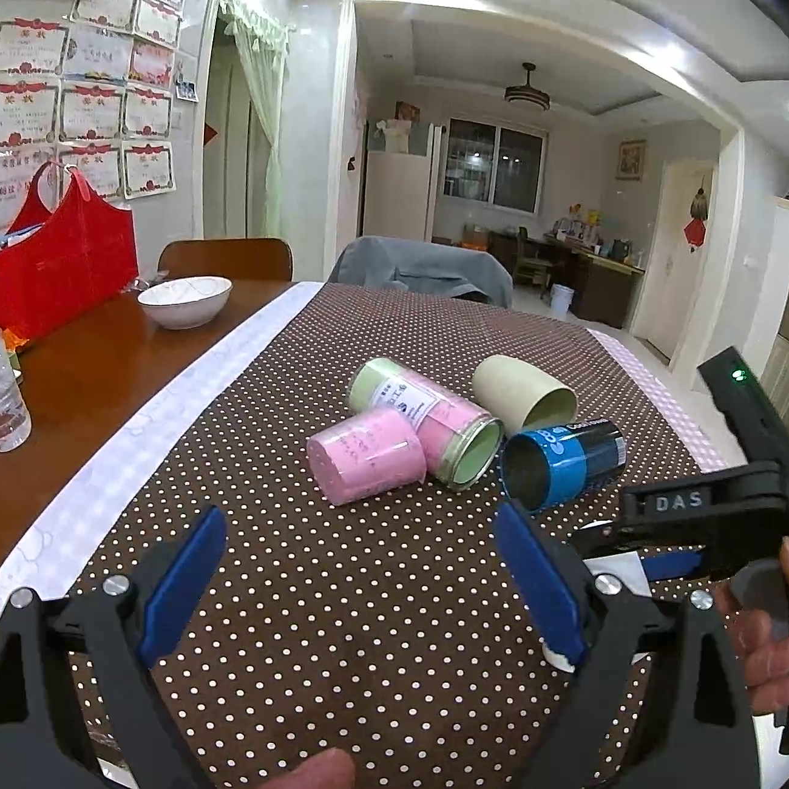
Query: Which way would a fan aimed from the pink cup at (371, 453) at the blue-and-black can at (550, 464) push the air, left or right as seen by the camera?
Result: right
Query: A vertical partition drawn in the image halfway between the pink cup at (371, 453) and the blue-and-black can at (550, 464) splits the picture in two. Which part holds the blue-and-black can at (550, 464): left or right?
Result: right
